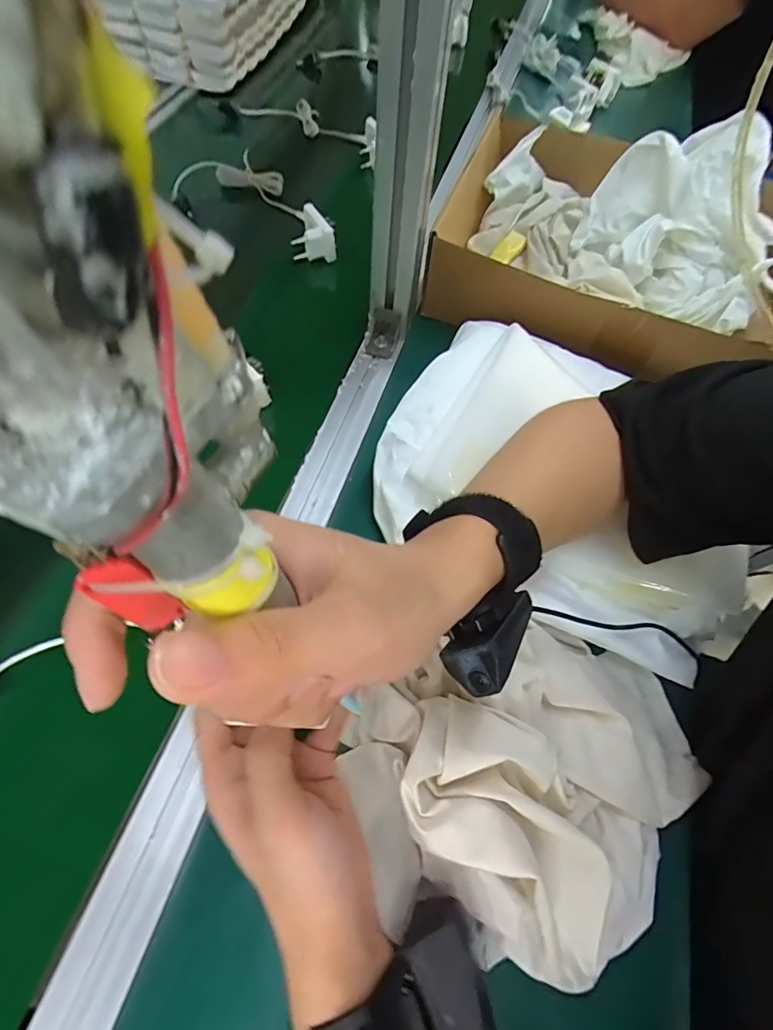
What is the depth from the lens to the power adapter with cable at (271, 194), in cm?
58.7
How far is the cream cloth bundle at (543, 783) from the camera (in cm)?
28.1
